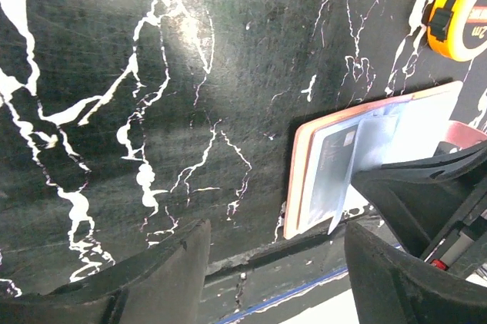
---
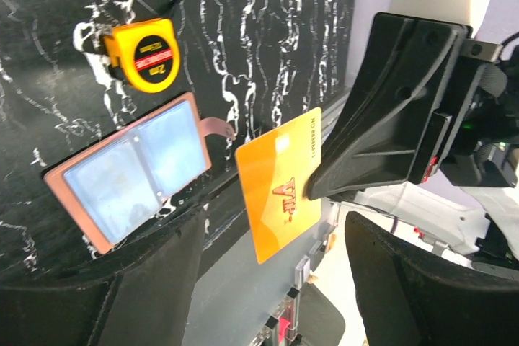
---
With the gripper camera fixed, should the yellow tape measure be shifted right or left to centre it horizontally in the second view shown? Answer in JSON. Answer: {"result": "right"}
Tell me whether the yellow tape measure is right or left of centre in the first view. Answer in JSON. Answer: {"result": "right"}
